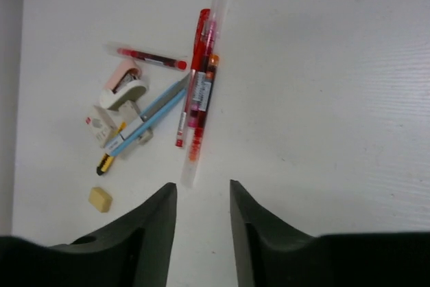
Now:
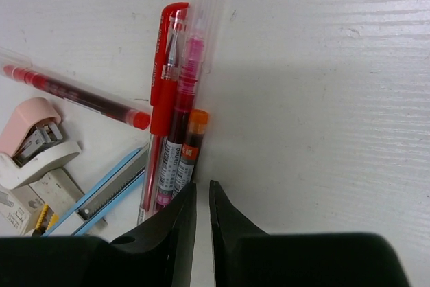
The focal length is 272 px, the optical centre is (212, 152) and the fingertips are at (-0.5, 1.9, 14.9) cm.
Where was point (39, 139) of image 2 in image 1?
[128, 78]
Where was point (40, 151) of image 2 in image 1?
[127, 83]
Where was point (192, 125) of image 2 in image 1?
[211, 61]
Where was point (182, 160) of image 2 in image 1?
[205, 80]
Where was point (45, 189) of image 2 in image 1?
[124, 109]
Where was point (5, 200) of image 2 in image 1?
[97, 124]
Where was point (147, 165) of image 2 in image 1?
[186, 87]
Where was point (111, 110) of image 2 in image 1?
[168, 61]
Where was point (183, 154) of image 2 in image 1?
[206, 77]
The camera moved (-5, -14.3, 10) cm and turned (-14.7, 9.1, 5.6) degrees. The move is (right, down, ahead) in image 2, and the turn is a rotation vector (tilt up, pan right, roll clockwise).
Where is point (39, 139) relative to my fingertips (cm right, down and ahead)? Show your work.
Match in image 1: (128, 78)
Lens distortion: small
Corrected for the turn = (128, 78) rotated by (14.7, -9.1, -5.6) degrees = (52, 0)
Parallax in y = 0 - 139 = -139 px
Pixels from centre = 0 - 152 = -152 px
Depth = (focal length · move down - pixels from centre · move ahead) / parallax = (272 · (-14.3) - (-152) · 10) / (-139) = (-3889.6 - (-1520)) / (-139) = -2369.6 / (-139) = 17.0 cm
Right of the camera = (x - centre x) · depth / focal length = (39 - 212) · 17.0 / 272 = -10.8 cm
Down from the camera = (y - centre y) · depth / focal length = (139 - 152) · 17.0 / 272 = -0.8 cm
Offset = (right, down, depth) - fingertips = (-10.8, -0.8, 17.0) - (-0.5, 1.9, 14.9) = (-10.3, -2.7, 2.1) cm
Between the fingers? no
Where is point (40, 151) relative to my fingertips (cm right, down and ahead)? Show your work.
Match in image 1: (127, 83)
Lens distortion: small
Corrected for the turn = (127, 83) rotated by (14.7, -9.1, -5.6) degrees = (52, 6)
Parallax in y = 6 - 151 = -145 px
Pixels from centre = 6 - 152 = -146 px
Depth = (focal length · move down - pixels from centre · move ahead) / parallax = (272 · (-14.3) - (-146) · 10) / (-145) = (-3889.6 - (-1460)) / (-145) = -2429.6 / (-145) = 16.8 cm
Right of the camera ≈ -10.8 cm
Down from the camera ≈ -0.1 cm
Offset = (right, down, depth) - fingertips = (-10.8, -0.1, 16.8) - (-0.5, 1.9, 14.9) = (-10.3, -2.0, 1.9) cm
Between the fingers? no
